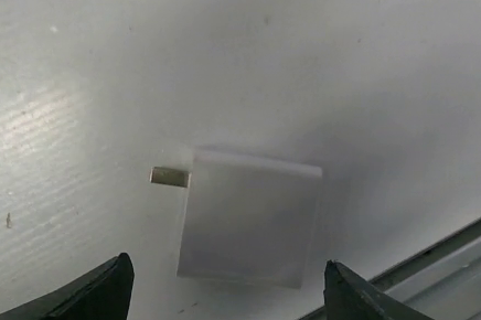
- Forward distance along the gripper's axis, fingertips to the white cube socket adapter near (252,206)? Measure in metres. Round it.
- Roughly 0.04m.
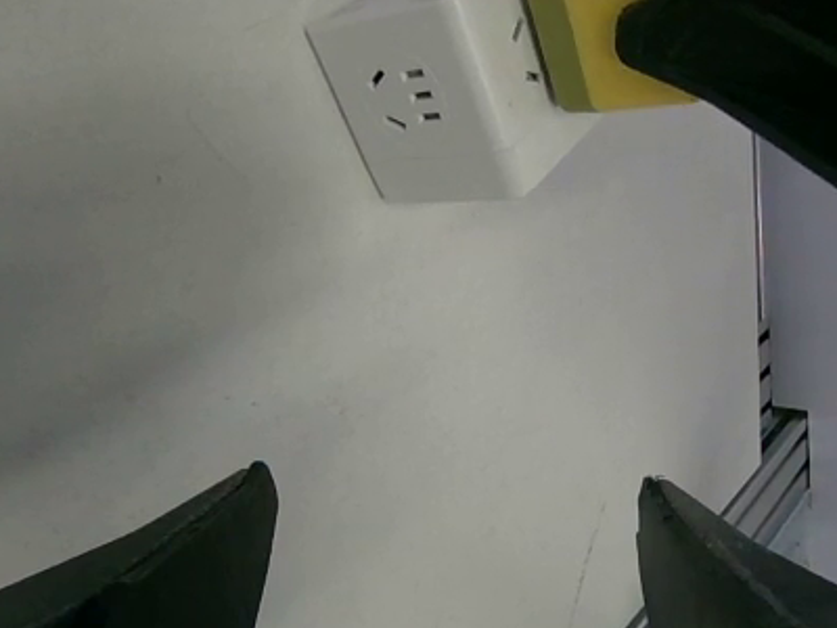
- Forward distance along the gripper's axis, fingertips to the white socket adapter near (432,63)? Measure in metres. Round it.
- Roughly 0.13m.
